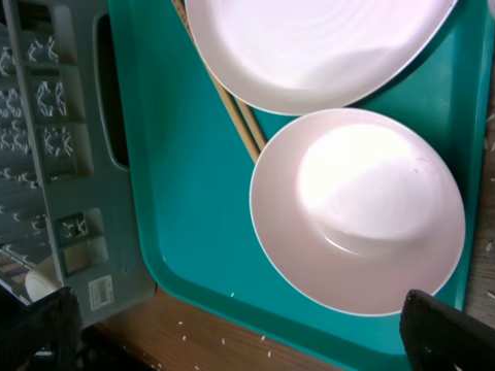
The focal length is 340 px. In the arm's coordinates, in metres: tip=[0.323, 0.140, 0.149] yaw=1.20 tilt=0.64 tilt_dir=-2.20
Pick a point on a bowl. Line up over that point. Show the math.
Bowl: pixel (356, 200)
Going straight down, the gripper lands at: (379, 188)
Error right in the image ≈ -0.014 m
Error up in the image ≈ -0.011 m
Image right, in the arm's axes = (cos(yaw), sin(yaw)) = (cos(1.20), sin(1.20)) = (0.362, 0.932)
Image up, in the arm's axes = (-sin(yaw), cos(yaw)) = (-0.932, 0.362)
Move = error right * image right + error up * image up = -0.014 * (0.362, 0.932) + (-0.011) * (-0.932, 0.362) = (0.005, -0.017) m
New position = tip + move = (0.323, 0.140) + (0.005, -0.017) = (0.328, 0.123) m
Distance to move = sqrt(0.005^2 + (-0.017)^2) = 0.018 m
Already lined up (within 0.02 m)? 0.018 < 0.02, so yes
